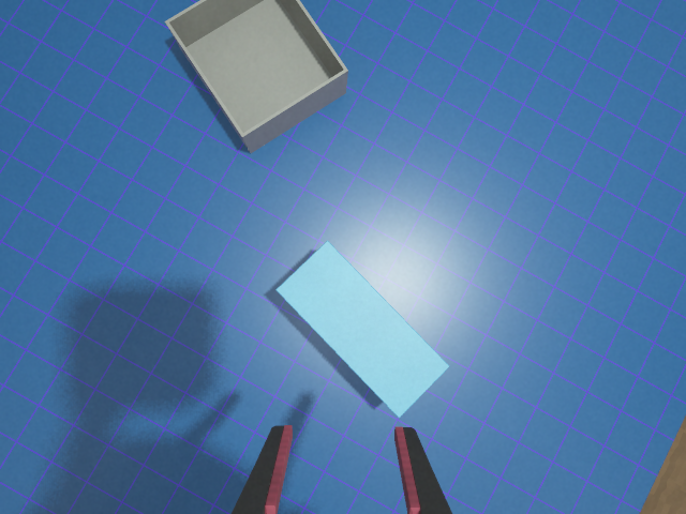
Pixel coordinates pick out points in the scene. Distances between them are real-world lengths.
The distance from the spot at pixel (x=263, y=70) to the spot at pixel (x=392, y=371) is 19.4 cm.
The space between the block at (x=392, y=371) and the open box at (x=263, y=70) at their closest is 7.4 cm.
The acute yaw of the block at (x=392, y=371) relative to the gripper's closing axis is 45 degrees.
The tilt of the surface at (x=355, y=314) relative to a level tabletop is 0 degrees.
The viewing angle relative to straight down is 5 degrees.
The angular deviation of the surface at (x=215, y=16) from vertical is 0 degrees.
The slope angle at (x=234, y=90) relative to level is 0 degrees.
